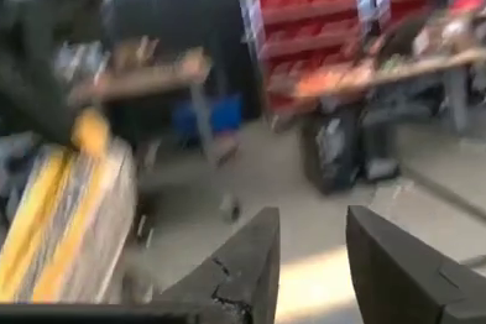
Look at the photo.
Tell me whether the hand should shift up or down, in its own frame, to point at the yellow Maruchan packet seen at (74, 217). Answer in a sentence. You'd move down.
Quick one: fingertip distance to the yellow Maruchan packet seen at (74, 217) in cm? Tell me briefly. 13.5 cm away.
